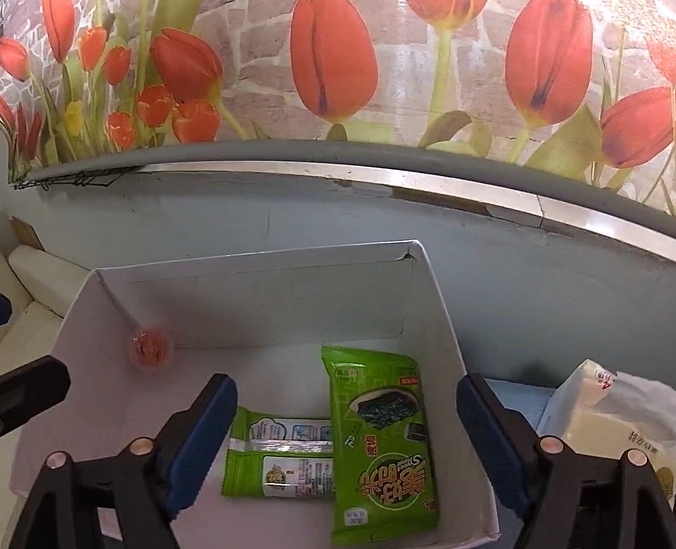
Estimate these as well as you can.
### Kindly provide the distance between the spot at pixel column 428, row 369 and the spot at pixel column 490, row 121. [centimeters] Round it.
Roughly 18 centimeters.

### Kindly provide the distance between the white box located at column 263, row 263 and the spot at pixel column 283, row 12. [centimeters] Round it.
Roughly 19 centimeters.

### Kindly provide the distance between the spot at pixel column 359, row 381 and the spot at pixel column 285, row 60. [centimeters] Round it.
Roughly 25 centimeters.

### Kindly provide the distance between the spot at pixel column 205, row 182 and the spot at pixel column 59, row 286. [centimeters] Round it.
Roughly 59 centimeters.

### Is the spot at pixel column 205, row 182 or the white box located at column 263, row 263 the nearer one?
That's the white box located at column 263, row 263.

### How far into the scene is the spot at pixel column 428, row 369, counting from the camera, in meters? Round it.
Looks like 0.23 meters.

